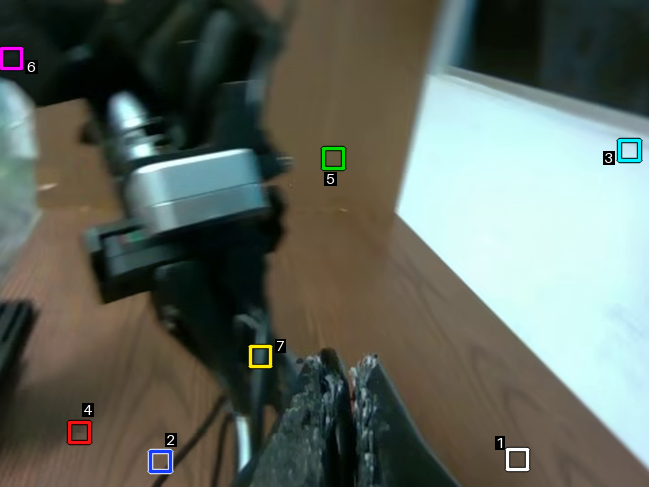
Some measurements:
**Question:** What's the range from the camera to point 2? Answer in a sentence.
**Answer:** That's 459 mm.

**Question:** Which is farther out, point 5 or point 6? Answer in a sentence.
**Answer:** Point 5 sits farther back.

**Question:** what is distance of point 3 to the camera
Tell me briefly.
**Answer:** Close to 556 mm.

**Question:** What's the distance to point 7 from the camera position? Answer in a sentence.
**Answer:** I'd say 212 mm.

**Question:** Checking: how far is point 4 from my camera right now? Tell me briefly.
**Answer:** Close to 477 mm.

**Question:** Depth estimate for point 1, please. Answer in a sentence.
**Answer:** It's about 518 mm away.

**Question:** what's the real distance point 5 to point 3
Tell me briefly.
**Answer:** Roughly 618 mm in a straight line.

